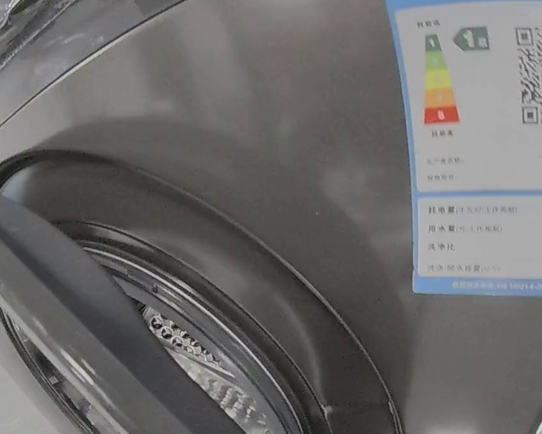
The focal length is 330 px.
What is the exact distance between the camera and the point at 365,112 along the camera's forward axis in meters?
0.10

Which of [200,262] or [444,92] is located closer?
[444,92]

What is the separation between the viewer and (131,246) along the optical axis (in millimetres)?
177

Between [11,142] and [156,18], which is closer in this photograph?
[156,18]

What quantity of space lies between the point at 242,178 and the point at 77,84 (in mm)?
87

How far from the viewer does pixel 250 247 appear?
14.3cm

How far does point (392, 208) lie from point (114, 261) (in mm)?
155

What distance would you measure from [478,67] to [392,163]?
3.9 centimetres

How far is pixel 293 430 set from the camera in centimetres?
19.4

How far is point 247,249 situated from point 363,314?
2.20 inches

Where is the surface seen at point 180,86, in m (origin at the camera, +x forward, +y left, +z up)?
(0.121, 0.032, 0.049)

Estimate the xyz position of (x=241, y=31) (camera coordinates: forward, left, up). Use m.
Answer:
(0.106, 0.008, 0.061)

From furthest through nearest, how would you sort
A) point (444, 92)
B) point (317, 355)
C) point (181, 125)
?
point (317, 355) → point (181, 125) → point (444, 92)

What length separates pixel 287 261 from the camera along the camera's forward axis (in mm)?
138

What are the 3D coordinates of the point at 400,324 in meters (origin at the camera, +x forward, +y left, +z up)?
(0.129, -0.053, -0.041)

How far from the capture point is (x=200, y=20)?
0.11 metres

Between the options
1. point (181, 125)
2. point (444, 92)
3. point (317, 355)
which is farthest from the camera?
point (317, 355)

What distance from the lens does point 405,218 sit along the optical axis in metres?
0.11

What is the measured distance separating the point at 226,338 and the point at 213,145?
10.9 cm

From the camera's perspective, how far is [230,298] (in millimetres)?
166

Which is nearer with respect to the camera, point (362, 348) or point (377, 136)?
point (377, 136)

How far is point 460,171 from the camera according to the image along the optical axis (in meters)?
0.10

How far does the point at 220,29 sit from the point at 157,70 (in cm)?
3.0
